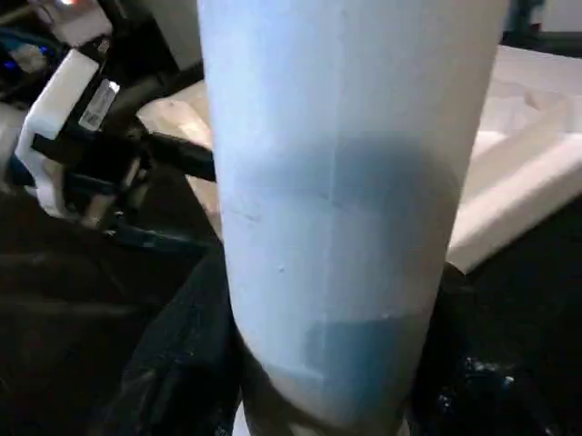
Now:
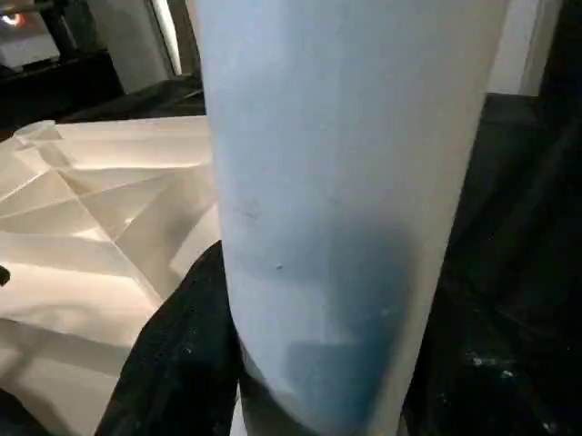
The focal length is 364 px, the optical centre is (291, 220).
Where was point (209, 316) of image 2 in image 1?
on the gripper
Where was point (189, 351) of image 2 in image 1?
on the gripper
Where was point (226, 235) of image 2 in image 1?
on the gripper
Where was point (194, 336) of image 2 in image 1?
on the gripper
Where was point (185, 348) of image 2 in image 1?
on the gripper
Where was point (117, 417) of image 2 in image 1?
on the gripper
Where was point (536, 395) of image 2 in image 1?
on the gripper
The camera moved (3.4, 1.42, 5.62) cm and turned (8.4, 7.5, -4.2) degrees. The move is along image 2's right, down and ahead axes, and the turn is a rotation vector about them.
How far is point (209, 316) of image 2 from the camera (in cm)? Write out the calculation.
Match in image 1: it moves with the camera, so can't triangulate
Depth by eye: about 7.0 cm
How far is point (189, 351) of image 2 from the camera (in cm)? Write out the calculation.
Match in image 1: it moves with the camera, so can't triangulate
Depth by eye: about 6.3 cm
